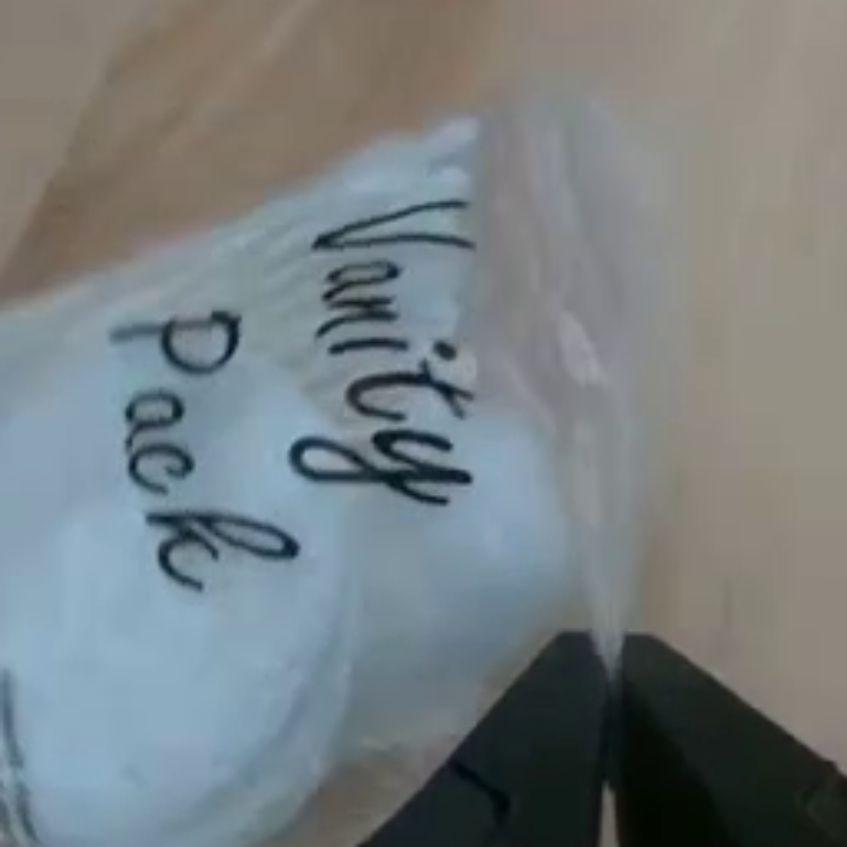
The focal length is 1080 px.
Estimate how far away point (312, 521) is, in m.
0.118
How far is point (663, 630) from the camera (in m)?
0.134
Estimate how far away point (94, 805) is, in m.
0.113
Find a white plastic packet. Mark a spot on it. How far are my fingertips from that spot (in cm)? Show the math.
Where the fingertips would meet: at (626, 672), depth ~ 10.9 cm
White plastic packet: at (289, 438), depth ~ 12.1 cm
Ahead = object depth - fingertip depth = 12.1 - 10.9 = 1.2 cm
Right of the fingertips ~ -3.7 cm
Down from the fingertips ~ -2.4 cm
Distance = sqrt(ahead**2 + right**2 + down**2) = sqrt(1.2**2 + (-3.7)**2 + (-2.4)**2) = 4.6 cm
